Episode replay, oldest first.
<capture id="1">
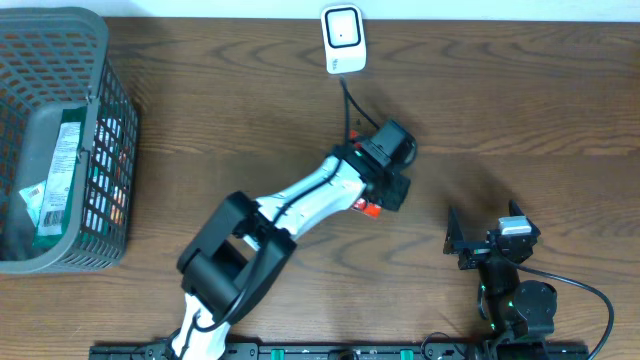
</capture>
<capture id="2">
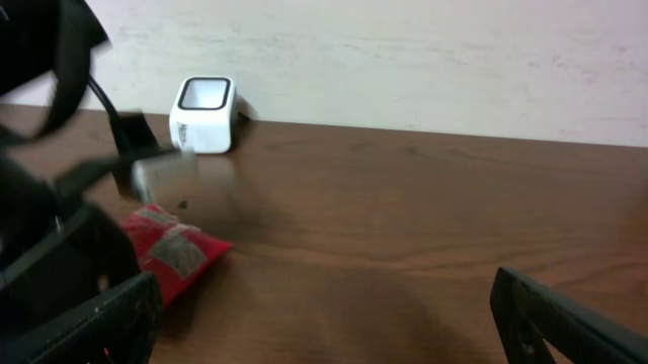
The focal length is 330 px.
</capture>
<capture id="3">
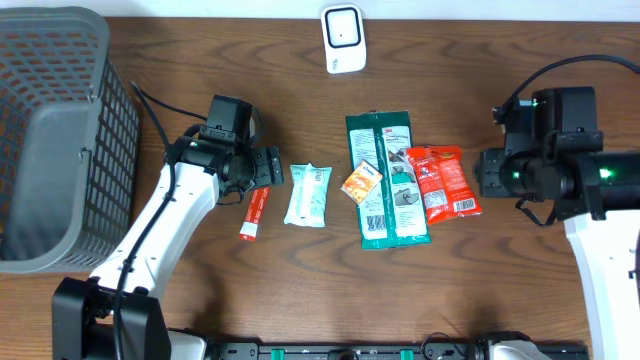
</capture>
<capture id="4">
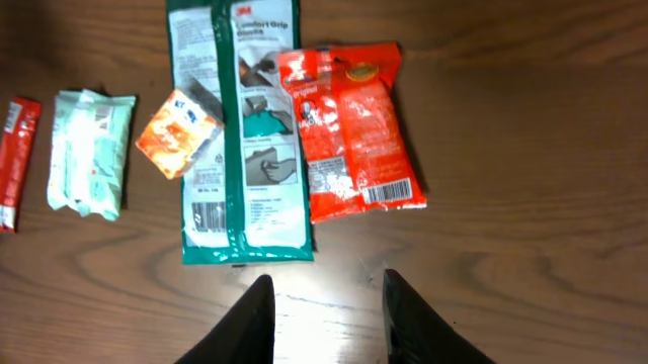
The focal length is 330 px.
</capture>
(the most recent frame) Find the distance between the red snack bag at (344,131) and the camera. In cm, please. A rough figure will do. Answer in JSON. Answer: {"estimate_cm": 29}
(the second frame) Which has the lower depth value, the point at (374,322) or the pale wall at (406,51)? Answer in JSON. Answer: {"estimate": "point at (374,322)"}
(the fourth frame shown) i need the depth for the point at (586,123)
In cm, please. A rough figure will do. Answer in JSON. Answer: {"estimate_cm": 30}
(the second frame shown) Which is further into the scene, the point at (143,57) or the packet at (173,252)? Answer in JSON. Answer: {"estimate": "point at (143,57)"}
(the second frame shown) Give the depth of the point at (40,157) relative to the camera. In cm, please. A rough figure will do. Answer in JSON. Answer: {"estimate_cm": 47}
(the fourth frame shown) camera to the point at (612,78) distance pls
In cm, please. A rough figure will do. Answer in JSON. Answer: {"estimate_cm": 29}
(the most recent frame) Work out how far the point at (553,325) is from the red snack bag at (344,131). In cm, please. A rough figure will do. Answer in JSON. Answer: {"estimate_cm": 27}
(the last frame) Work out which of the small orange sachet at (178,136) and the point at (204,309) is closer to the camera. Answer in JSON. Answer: {"estimate": "small orange sachet at (178,136)"}
